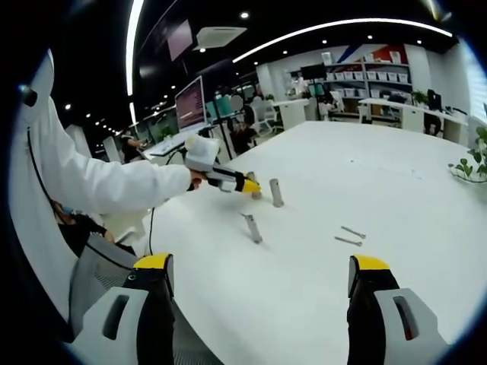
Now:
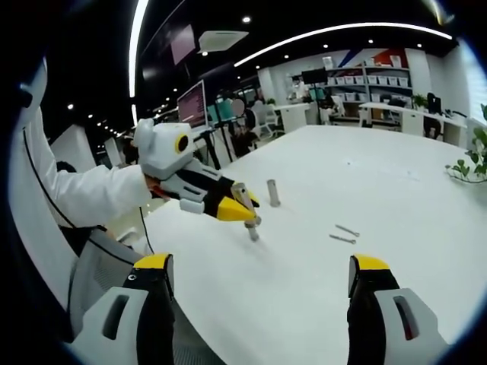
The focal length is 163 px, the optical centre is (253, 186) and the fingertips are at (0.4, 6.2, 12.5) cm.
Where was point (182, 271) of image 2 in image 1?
[183, 273]
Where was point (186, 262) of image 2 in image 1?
[187, 264]
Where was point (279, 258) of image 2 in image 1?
[283, 260]
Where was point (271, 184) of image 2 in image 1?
[274, 183]
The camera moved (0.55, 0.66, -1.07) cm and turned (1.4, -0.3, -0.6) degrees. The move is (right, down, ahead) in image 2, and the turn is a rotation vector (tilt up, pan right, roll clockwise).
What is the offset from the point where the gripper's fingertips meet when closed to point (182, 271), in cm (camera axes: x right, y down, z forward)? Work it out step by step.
Same point in image 1: (183, 273)
Lens distortion: too large to triangulate
Depth ≈ 26.6 cm
Right of the camera ≈ -14.0 cm
Down from the camera ≈ 16.5 cm
From the fingertips = (right, down, depth) - fingertips = (-14.0, 16.5, 26.6) - (0.4, 6.2, 12.5) = (-14.4, 10.3, 14.1) cm
Would closing now pinch that exact spot? no
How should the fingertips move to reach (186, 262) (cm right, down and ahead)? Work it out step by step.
Same point in image 1: (187, 264)
Lens distortion: too large to triangulate
Depth ≈ 28.4 cm
Right of the camera ≈ -13.5 cm
Down from the camera ≈ 15.4 cm
From the fingertips = (right, down, depth) - fingertips = (-13.5, 15.4, 28.4) - (0.4, 6.2, 12.5) = (-13.9, 9.2, 15.9) cm
Would closing now pinch that exact spot? no
